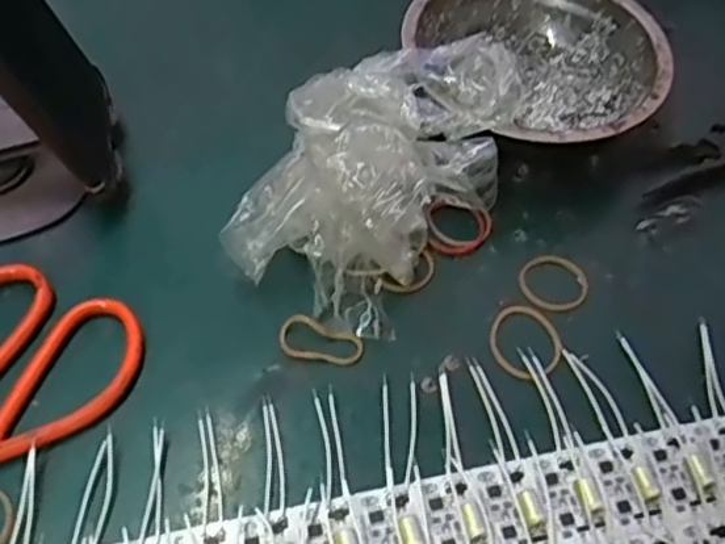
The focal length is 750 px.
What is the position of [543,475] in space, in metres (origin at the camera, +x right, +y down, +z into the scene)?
(0.067, 0.076, 0.280)

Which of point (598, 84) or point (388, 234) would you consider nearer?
point (388, 234)

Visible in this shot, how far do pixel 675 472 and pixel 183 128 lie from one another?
70.7 cm

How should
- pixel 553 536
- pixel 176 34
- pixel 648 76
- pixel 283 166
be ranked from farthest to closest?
pixel 176 34
pixel 648 76
pixel 283 166
pixel 553 536

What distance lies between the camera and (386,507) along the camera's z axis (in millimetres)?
273

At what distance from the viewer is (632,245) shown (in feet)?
1.13

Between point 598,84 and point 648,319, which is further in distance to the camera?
point 598,84

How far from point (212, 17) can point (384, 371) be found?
1.883ft

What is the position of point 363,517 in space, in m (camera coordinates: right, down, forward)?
(0.000, 0.089, 0.271)

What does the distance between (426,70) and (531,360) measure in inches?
5.37

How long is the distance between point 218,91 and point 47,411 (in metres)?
0.59

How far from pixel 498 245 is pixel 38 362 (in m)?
0.20

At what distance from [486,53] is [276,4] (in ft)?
1.46

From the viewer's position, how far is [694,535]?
272mm

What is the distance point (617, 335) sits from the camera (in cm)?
31.3

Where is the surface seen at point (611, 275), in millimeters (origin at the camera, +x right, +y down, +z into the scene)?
(111, 1, 335)

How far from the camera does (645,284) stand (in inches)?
13.18

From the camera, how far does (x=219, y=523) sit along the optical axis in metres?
0.27

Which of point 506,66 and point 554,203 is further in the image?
point 554,203

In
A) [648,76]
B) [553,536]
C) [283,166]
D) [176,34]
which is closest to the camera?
[553,536]

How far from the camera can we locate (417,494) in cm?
27.5

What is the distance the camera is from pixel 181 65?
2.670 feet

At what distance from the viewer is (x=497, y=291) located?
12.95 inches
